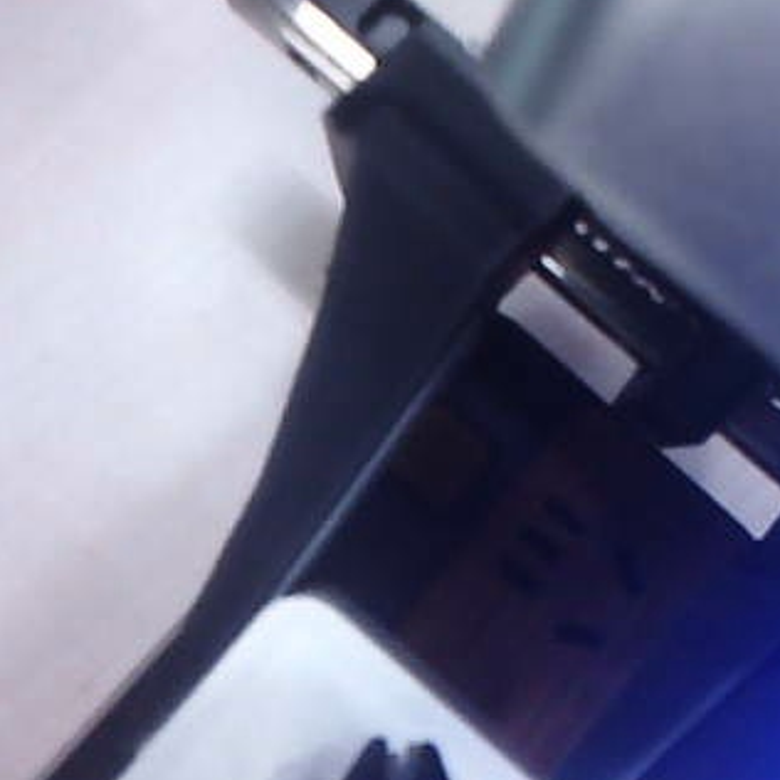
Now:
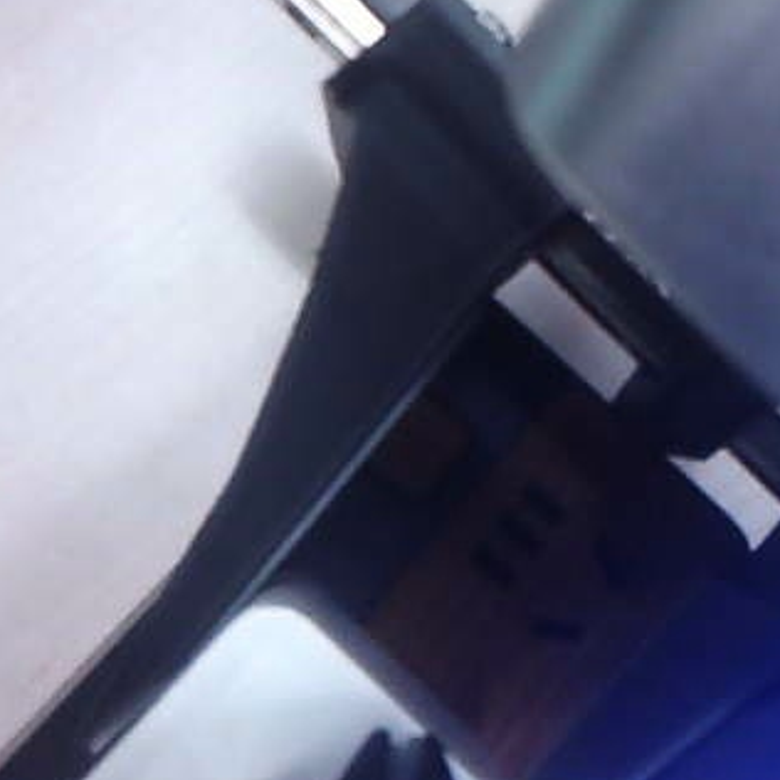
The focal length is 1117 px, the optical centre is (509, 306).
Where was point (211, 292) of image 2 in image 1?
[238, 319]
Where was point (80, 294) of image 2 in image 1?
[117, 325]
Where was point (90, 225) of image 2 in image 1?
[124, 261]
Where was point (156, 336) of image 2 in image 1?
[189, 362]
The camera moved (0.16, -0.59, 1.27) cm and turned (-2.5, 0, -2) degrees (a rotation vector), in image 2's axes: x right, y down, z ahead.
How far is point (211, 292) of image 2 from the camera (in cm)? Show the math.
Same point in image 1: (238, 319)
Lens distortion: small
Without the rotation = (238, 319) rotated by (2.5, 0, 2) degrees = (238, 261)
Parallax in y = 261 − 292 = -31 px
Pixels from centre = 261 − 306 = -45 px
Depth = (focal length × move down − pixels from centre × move ahead) ÷ parallax = (1117 × (-0.59) − (-45) × 1.27) ÷ (-31) = (-659.03 − (-57.15)) ÷ (-31) = -601.88 ÷ (-31) = 19.4 cm
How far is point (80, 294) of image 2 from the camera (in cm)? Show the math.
Same point in image 1: (117, 325)
Lens distortion: small
Without the rotation = (117, 325) rotated by (2.5, 0, 2) degrees = (117, 263)
Parallax in x = 117 − 80 = 37 px
Pixels from centre = 117 − 509 = -392 px
Depth = (focal length × move right − pixels from centre × move ahead) ÷ parallax = (1117 × 0.16 − (-392) × 1.27) ÷ 37 = (178.72 − (-497.84)) ÷ 37 = 676.56 ÷ 37 = 18.3 cm
